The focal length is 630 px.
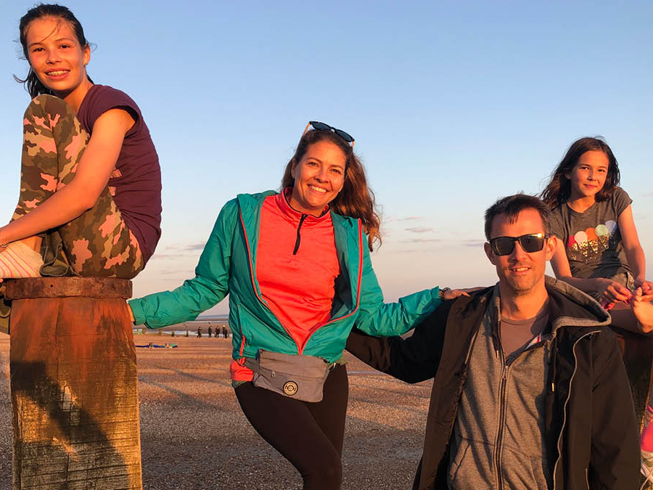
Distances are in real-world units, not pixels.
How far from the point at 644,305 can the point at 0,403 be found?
13502 mm

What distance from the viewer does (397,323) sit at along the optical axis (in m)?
4.18

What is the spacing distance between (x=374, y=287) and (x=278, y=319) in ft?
2.53

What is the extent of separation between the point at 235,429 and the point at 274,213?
8.24 meters

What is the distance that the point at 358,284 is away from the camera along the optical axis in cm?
405

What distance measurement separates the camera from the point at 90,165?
3.20 meters

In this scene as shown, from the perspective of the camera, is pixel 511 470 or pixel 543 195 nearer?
pixel 511 470

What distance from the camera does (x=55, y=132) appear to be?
10.5 ft

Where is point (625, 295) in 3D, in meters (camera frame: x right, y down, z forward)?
(1.87, 0.32, 3.93)

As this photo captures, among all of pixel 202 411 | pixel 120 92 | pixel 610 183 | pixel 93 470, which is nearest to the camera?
pixel 93 470

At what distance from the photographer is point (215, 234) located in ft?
13.3

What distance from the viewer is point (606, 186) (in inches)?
216

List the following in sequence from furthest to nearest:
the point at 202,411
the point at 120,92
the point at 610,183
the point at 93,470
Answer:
the point at 202,411
the point at 610,183
the point at 120,92
the point at 93,470

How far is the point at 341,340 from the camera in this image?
3938 millimetres

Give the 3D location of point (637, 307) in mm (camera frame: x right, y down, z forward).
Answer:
(1955, 393, 3933)

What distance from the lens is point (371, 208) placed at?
4.50 meters

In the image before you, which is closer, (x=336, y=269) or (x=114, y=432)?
(x=114, y=432)

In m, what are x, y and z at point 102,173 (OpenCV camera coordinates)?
(-1.12, -0.36, 3.22)

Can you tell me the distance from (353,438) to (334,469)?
7546 mm

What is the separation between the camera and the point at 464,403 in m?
3.73

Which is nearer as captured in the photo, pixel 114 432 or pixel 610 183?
pixel 114 432

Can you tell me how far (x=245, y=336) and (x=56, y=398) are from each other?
1112 mm

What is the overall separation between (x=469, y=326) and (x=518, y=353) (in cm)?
33
